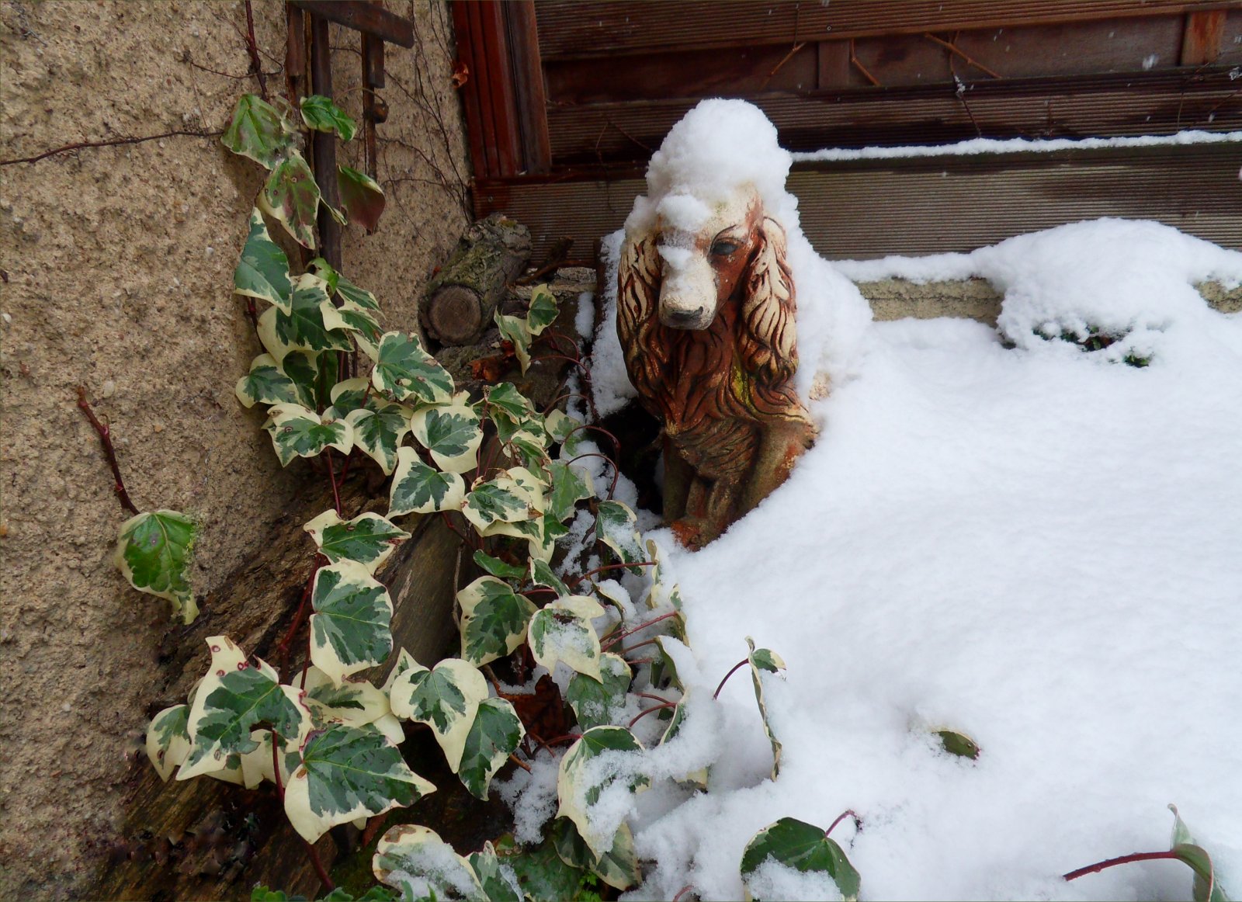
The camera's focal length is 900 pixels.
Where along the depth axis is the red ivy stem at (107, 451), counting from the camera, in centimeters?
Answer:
About 59.8 cm.
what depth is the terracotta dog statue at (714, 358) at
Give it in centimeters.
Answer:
About 78.3 cm.
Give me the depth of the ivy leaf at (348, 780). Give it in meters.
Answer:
About 0.544 m.
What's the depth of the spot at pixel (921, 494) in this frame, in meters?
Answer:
About 0.822 m.
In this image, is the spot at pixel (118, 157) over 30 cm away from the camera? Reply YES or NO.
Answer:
YES.
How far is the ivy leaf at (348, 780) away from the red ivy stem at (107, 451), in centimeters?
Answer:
About 27.0 cm.
